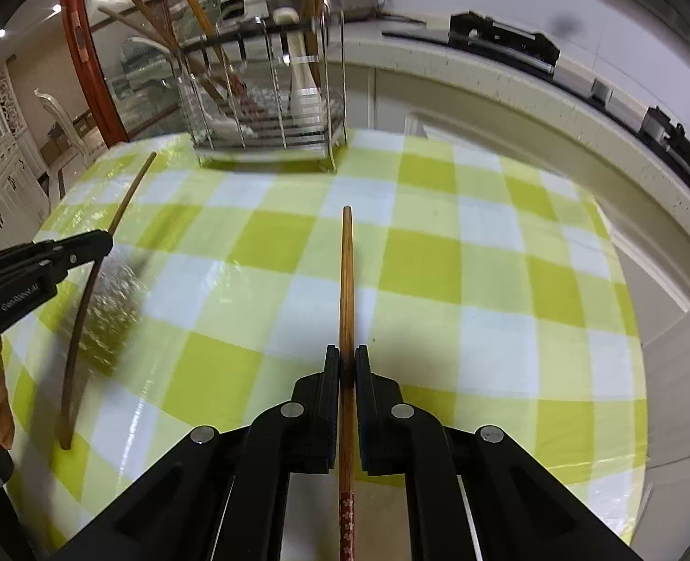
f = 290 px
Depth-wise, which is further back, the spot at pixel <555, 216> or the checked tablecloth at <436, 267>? The spot at pixel <555, 216> is further.
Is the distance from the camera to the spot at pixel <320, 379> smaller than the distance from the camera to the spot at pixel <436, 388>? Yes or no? Yes
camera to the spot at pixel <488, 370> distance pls Close to 14.8 centimeters.
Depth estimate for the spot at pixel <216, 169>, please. The camera is 27.2 centimeters from the spot at pixel <216, 169>.
